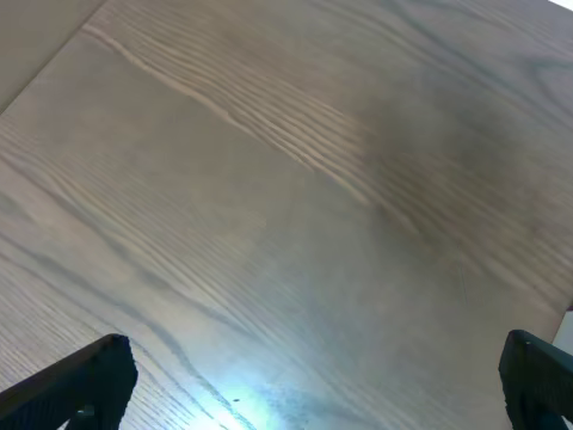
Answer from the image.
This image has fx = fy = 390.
Q: In this picture, how far from the camera is the spot at x=363, y=169? Roughly is fine.
A: Around 0.43 m.
Q: Which sits further from the lens, the spot at x=309, y=23 or the spot at x=493, y=331?
A: The spot at x=309, y=23.
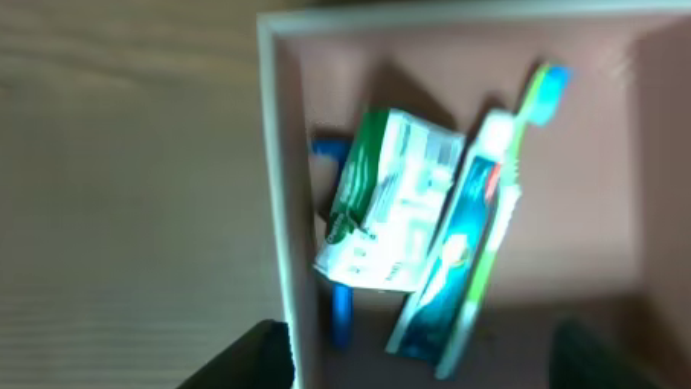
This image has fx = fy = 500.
Q: In this picture, how far from the camera is the spot at x=57, y=141? Roughly is fine.
A: Around 0.28 m.
